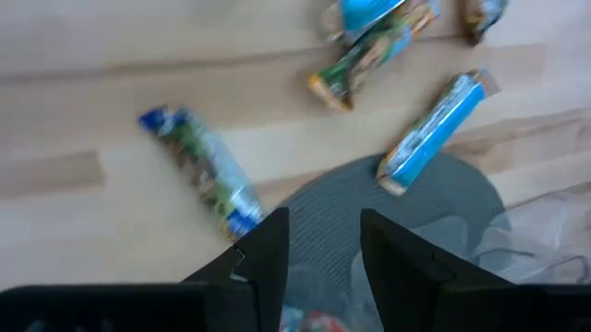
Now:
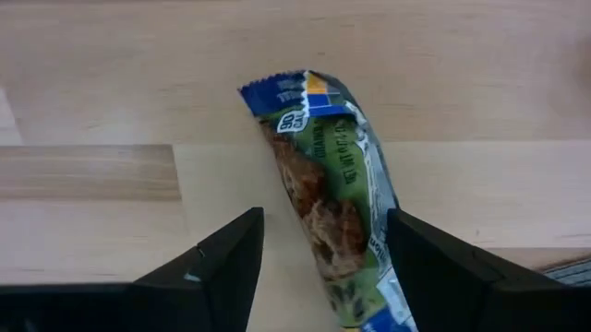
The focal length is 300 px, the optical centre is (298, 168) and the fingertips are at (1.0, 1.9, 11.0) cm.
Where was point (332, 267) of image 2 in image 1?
[200, 190]
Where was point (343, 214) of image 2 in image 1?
[200, 162]
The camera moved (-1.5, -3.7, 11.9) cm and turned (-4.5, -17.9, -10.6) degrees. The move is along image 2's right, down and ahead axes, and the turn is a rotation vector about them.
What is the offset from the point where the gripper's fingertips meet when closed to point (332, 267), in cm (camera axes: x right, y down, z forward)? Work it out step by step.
Same point in image 1: (200, 190)
Lens distortion: small
With the camera's turn undone = (200, 190) rotated by (4.5, 17.9, 10.6) degrees = (296, 157)
Parallax in y = 157 − 267 = -110 px
Pixels from centre = 157 − 168 = -11 px
Depth = (focal length × move down − pixels from centre × move ahead) / parallax = (300 × (-3.7) − (-11) × 11.9) / (-110) = (-1110 − (-130.9)) / (-110) = -979.1 / (-110) = 8.9 cm
Right of the camera = (x − centre x) × depth / focal length = (332 − 298) × 8.9 / 300 = 1.0 cm
Down from the camera = (y − centre y) × depth / focal length = (267 − 168) × 8.9 / 300 = 2.9 cm
From the fingertips = (right, down, depth) − fingertips = (1.0, 2.9, 8.9) − (1.0, 1.9, 11.0) = (0.0, 1.0, -2.1) cm
Between the fingers? yes
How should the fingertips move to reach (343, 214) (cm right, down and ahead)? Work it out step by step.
Same point in image 1: (200, 162)
Lens distortion: small
With the camera's turn undone = (200, 162) rotated by (4.5, 17.9, 10.6) degrees = (301, 130)
Parallax in y = 130 − 214 = -84 px
Pixels from centre = 130 − 168 = -38 px
Depth = (focal length × move down − pixels from centre × move ahead) / parallax = (300 × (-3.7) − (-38) × 11.9) / (-84) = (-1110 − (-452.2)) / (-84) = -657.8 / (-84) = 7.8 cm
Right of the camera = (x − centre x) × depth / focal length = (343 − 298) × 7.8 / 300 = 1.2 cm
Down from the camera = (y − centre y) × depth / focal length = (214 − 168) × 7.8 / 300 = 1.2 cm
From the fingertips = (right, down, depth) − fingertips = (1.2, 1.2, 7.8) − (1.0, 1.9, 11.0) = (0.2, -0.7, -3.2) cm
Between the fingers? maybe
